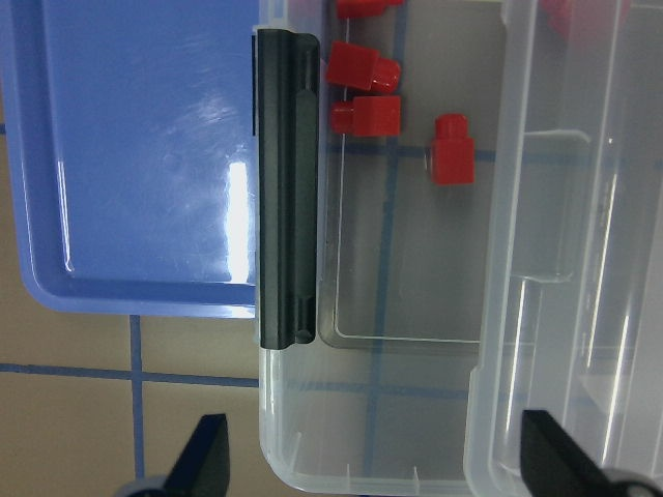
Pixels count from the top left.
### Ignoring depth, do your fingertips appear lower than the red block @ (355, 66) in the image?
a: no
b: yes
b

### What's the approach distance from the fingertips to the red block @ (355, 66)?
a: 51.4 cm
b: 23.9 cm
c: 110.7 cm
b

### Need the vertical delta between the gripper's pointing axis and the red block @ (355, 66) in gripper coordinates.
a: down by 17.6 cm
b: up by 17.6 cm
b

